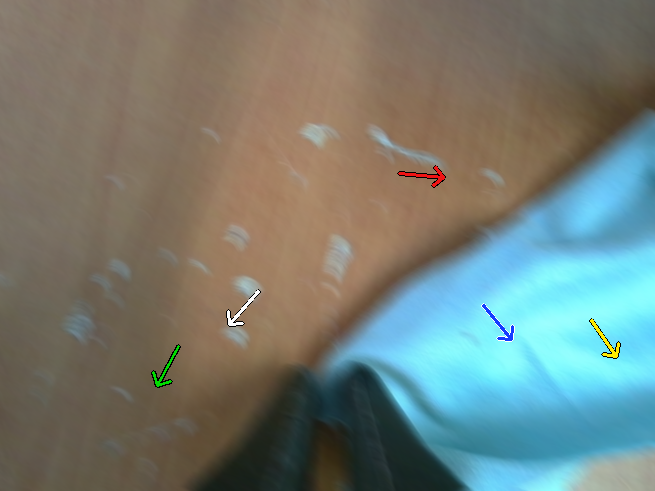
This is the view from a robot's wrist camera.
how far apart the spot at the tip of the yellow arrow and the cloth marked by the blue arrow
25mm
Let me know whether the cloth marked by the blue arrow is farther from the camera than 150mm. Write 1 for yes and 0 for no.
0
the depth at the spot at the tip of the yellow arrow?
90mm
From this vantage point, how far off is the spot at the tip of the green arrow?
99mm
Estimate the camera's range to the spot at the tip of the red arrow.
108mm
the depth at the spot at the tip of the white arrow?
101mm
